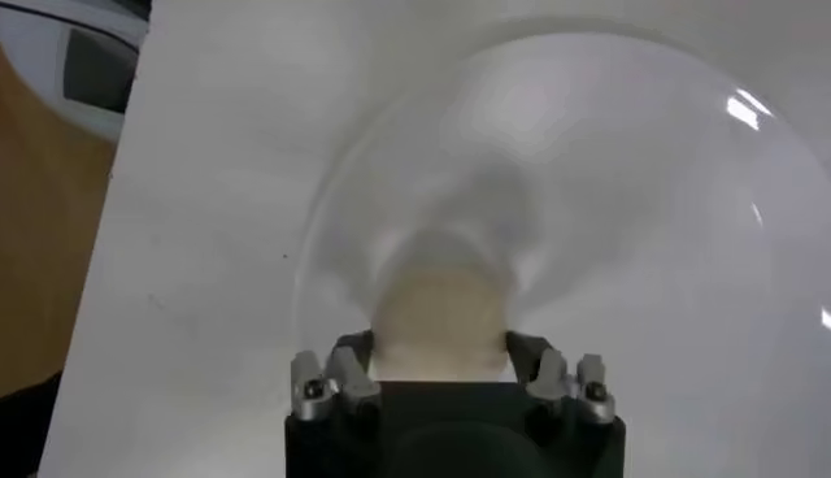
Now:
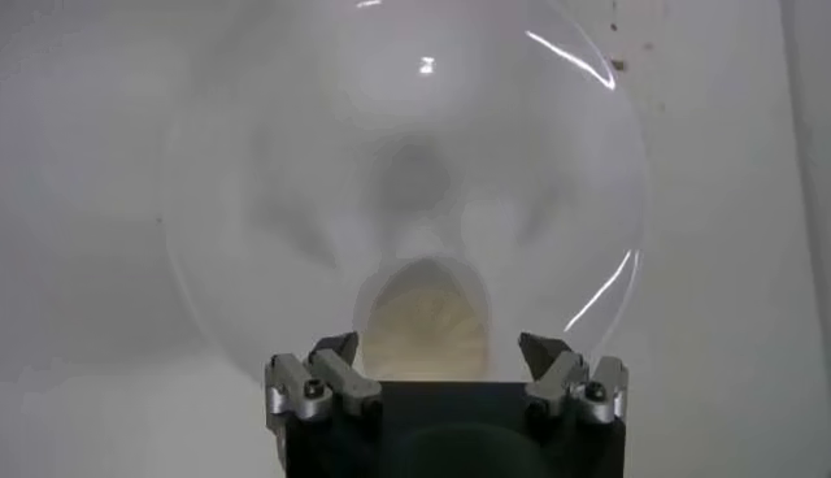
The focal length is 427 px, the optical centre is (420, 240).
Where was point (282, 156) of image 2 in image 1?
[439, 232]
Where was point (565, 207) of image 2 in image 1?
[735, 391]
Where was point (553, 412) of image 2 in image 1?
on the gripper
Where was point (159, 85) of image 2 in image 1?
[335, 112]
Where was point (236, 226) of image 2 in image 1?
[366, 293]
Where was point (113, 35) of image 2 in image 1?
[307, 46]
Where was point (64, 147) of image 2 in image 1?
[221, 150]
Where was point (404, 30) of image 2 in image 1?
[622, 132]
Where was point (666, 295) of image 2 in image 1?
out of view
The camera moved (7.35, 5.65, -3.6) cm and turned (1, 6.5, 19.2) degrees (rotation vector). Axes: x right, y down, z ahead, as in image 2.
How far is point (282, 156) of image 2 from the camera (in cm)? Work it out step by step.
In image 1: (439, 232)
Lens distortion: small
Without the rotation = (439, 232) rotated by (-1, -6.5, -19.2) degrees = (389, 242)
Parallax in x = 389 − 282 = 107 px
Pixels from centre = 389 − 420 = -31 px
Depth = (focal length × move right − pixels from centre × move ahead) / parallax = (427 × 7.35 − (-31) × (-3.6)) / 107 = (3138.45 − 111.6) / 107 = 3026.85 / 107 = 28.3 cm
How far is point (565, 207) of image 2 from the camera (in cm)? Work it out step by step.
In image 1: (735, 391)
Lens distortion: small
Without the rotation = (735, 391) rotated by (-1, -6.5, -19.2) degrees = (697, 291)
Parallax in x = 697 − 565 = 132 px
Pixels from centre = 697 − 420 = 277 px
Depth = (focal length × move right − pixels from centre × move ahead) / parallax = (427 × 7.35 − 277 × (-3.6)) / 132 = (3138.45 − (-997.2)) / 132 = 4135.65 / 132 = 31.3 cm
